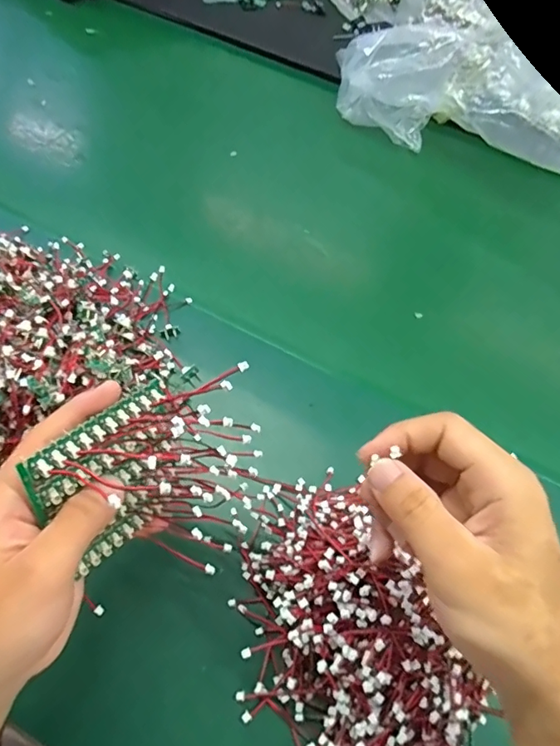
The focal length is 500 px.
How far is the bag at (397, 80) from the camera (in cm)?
54.5
